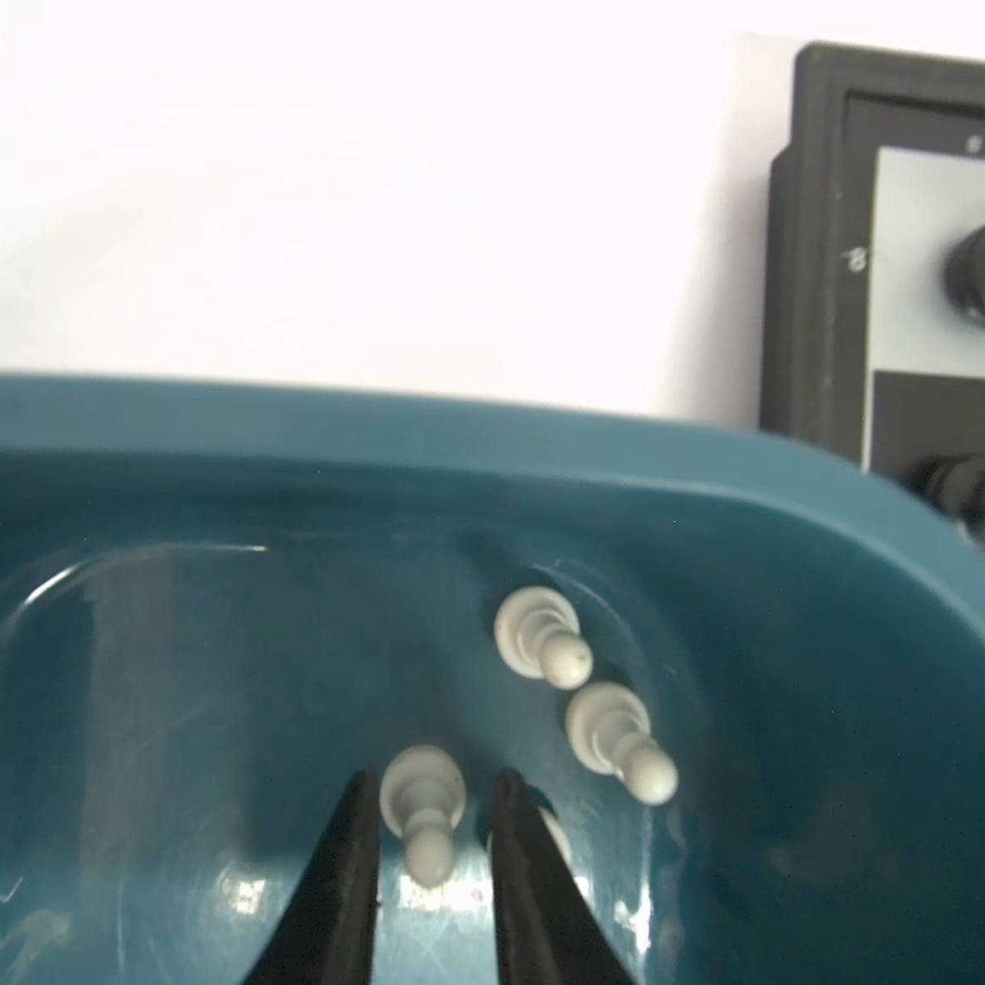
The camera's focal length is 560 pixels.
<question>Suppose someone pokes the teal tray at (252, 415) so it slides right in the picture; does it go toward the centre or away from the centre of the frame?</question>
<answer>toward the centre</answer>
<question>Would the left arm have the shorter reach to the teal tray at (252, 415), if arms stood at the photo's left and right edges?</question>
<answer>yes</answer>
